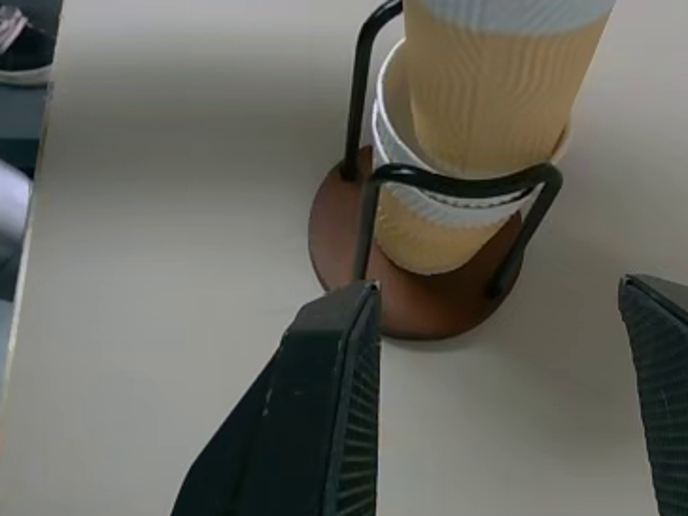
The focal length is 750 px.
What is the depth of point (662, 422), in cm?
8.8
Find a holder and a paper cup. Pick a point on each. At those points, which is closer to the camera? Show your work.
Holder: at (441, 307), depth ≈ 33.3 cm
Paper cup: at (509, 14), depth ≈ 19.9 cm
Depths: 19.9 < 33.3
Closer to the camera: paper cup
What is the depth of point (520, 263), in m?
0.350
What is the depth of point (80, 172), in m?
0.346
